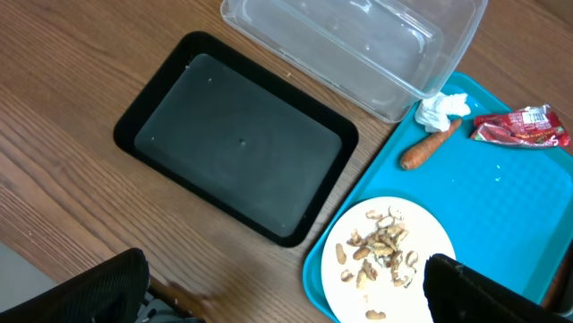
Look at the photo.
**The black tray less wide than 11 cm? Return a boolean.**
false

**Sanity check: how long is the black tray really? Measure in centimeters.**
about 27.6 cm

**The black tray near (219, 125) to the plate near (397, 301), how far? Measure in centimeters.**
about 33.4 cm

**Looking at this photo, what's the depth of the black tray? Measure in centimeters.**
about 39.9 cm

